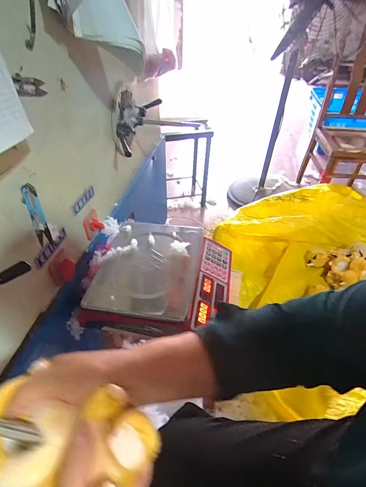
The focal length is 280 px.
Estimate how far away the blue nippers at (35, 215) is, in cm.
48.3
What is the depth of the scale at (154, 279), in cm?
69.3
